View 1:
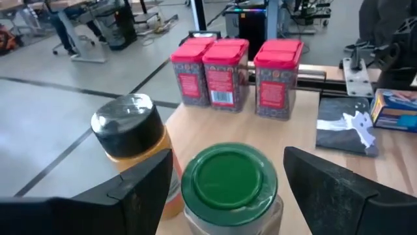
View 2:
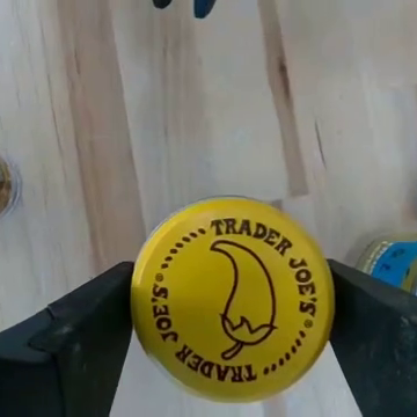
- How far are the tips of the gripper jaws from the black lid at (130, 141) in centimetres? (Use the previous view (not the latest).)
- 6.7 cm
